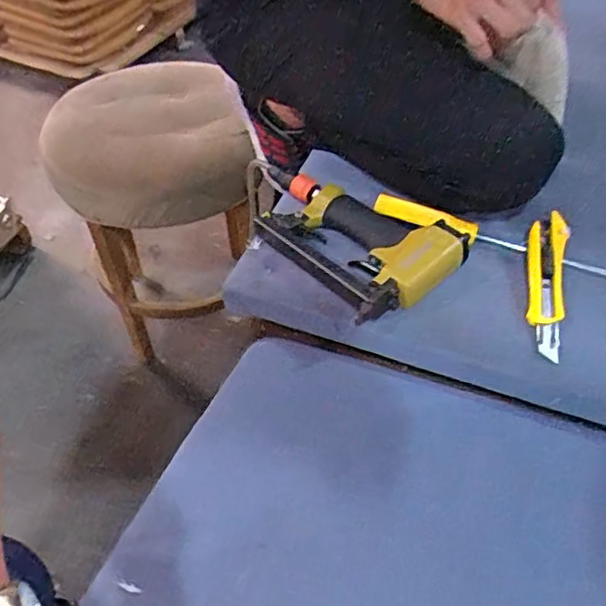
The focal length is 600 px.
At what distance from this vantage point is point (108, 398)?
5.043ft

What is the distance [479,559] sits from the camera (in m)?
0.488

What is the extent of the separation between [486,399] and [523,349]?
0.192ft

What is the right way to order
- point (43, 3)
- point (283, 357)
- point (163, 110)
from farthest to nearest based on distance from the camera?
1. point (43, 3)
2. point (163, 110)
3. point (283, 357)

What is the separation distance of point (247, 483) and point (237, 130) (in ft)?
2.424

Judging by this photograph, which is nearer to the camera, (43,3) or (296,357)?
(296,357)

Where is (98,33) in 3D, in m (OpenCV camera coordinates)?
(-0.845, -1.115, 2.461)

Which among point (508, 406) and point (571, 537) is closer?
point (571, 537)

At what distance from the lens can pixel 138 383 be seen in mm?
1550

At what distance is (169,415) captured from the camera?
151.1 cm

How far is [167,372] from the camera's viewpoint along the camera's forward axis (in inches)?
61.67

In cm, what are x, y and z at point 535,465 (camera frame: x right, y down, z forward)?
(20.5, 14.4, 52.6)

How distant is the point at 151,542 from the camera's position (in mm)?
489

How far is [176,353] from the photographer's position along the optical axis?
1.576 m

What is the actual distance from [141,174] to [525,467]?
0.863 m

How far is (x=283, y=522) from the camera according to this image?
510 millimetres

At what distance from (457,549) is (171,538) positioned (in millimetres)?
238

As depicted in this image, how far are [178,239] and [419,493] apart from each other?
1473 millimetres

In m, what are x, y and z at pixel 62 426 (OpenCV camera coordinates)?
(-0.609, 0.313, 1.505)

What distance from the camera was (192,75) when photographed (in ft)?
3.897

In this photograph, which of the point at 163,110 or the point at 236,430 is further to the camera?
the point at 163,110

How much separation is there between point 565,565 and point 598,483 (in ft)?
0.256

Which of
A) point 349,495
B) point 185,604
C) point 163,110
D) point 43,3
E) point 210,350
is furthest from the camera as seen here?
point 43,3
